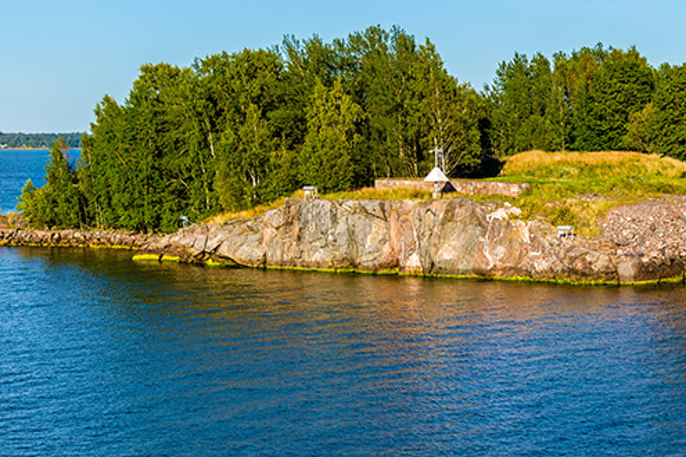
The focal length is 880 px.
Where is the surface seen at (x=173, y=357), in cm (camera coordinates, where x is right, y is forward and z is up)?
(-1265, 6829, -981)

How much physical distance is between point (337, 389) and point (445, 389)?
7.04m

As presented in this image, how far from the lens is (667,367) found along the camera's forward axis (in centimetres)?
5819

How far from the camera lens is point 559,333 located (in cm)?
6880

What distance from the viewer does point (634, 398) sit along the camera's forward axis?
173 feet

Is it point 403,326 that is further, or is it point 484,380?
point 403,326

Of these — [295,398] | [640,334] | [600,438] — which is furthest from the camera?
[640,334]

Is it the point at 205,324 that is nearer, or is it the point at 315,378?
the point at 315,378

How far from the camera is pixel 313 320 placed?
78.1 metres

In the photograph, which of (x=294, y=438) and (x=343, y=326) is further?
(x=343, y=326)

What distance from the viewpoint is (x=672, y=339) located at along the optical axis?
64923 millimetres

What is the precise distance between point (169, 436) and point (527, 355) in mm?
26009

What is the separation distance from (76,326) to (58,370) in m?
15.7

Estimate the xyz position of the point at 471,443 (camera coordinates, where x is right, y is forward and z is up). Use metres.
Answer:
(6.99, 47.42, -11.71)

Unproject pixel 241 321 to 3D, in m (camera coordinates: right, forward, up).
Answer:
(-8.88, 79.72, -8.34)

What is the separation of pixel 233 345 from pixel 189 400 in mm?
13768

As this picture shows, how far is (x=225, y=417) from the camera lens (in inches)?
2114

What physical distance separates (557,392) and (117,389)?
29.1 metres

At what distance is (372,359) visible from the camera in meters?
64.6

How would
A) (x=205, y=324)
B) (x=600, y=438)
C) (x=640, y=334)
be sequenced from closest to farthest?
(x=600, y=438) < (x=640, y=334) < (x=205, y=324)

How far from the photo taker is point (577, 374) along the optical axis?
57.7 metres

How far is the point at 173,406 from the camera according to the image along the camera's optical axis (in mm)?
56442

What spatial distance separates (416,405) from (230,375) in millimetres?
14924
